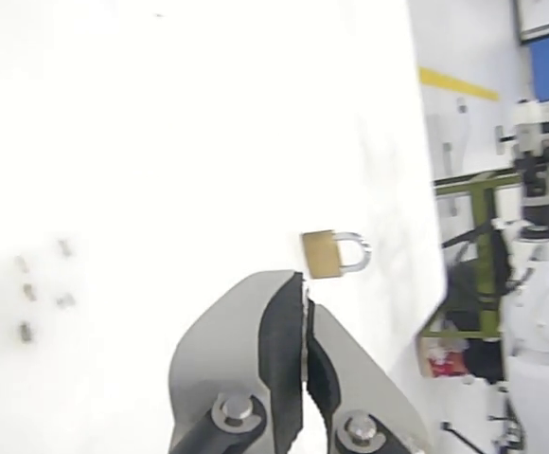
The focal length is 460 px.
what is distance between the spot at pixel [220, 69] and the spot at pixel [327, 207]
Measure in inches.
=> About 6.8 inches.
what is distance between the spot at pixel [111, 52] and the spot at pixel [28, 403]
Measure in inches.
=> About 7.6 inches.
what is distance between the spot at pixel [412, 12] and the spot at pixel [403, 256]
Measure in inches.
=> About 100.6 inches.
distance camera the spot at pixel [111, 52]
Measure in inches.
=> About 11.1 inches.
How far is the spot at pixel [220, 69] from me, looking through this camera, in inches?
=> About 14.1 inches.
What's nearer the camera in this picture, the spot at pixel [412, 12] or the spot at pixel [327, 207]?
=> The spot at pixel [327, 207].
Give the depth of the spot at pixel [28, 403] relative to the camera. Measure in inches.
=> About 8.2 inches.
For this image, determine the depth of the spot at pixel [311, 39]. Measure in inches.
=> About 18.8 inches.
